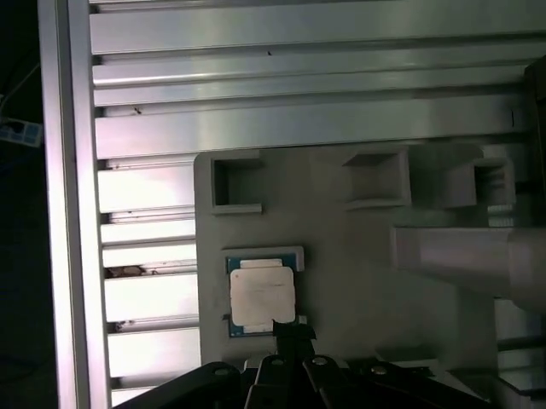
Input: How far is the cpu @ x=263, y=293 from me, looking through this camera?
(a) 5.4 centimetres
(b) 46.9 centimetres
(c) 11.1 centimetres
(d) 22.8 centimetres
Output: (d) 22.8 centimetres
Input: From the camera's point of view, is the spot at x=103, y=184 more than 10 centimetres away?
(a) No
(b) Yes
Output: (b) Yes
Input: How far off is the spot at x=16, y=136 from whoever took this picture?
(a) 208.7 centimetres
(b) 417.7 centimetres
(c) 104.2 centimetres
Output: (c) 104.2 centimetres
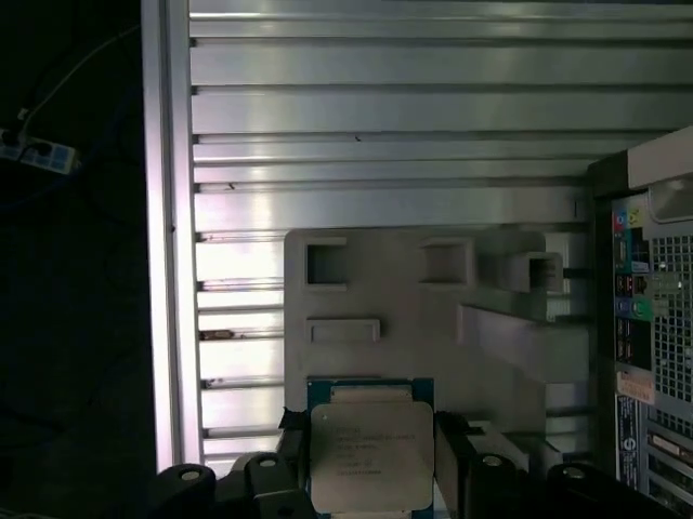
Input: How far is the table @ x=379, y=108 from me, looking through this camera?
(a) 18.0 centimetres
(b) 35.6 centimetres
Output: (b) 35.6 centimetres
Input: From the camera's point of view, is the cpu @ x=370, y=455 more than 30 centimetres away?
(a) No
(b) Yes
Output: (a) No
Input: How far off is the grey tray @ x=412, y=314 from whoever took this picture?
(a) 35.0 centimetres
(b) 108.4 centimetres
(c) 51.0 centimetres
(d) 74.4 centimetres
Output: (a) 35.0 centimetres
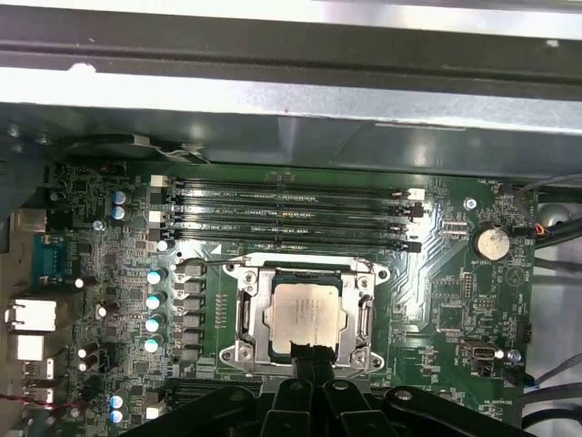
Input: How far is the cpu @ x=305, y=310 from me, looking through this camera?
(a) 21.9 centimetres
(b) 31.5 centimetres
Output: (a) 21.9 centimetres
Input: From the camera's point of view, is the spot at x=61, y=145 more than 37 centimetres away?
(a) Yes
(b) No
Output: (b) No
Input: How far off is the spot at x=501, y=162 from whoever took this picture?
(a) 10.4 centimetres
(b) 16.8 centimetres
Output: (b) 16.8 centimetres
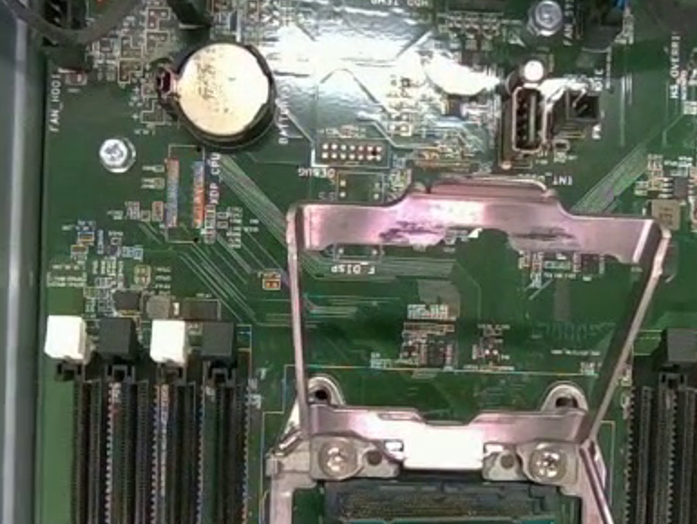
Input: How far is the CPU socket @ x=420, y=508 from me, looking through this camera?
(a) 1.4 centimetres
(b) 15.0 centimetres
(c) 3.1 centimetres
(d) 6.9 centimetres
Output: (b) 15.0 centimetres
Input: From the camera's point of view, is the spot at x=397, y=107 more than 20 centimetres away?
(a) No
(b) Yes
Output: (a) No
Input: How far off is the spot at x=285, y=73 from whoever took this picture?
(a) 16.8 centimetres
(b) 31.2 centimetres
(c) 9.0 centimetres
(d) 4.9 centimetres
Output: (a) 16.8 centimetres
